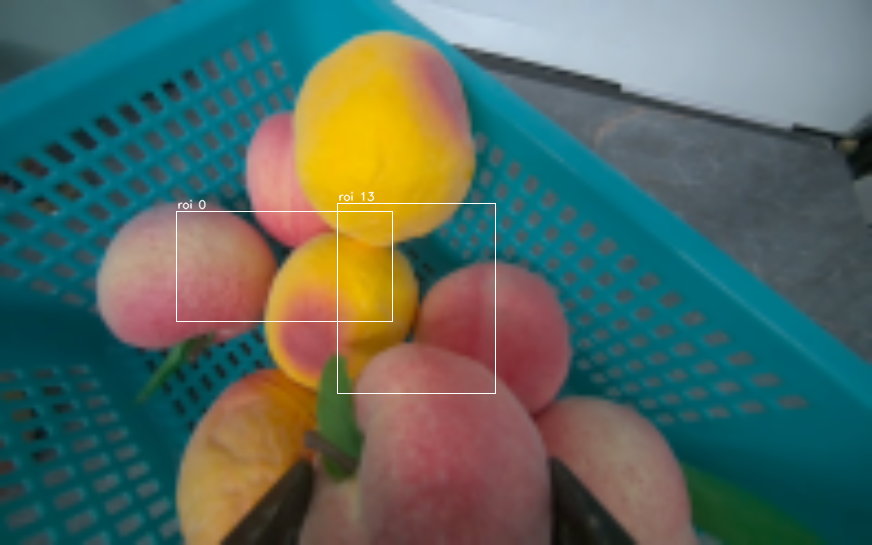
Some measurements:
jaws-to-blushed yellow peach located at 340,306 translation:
3.7 cm to the left, then 1.8 cm up, then 4.5 cm forward
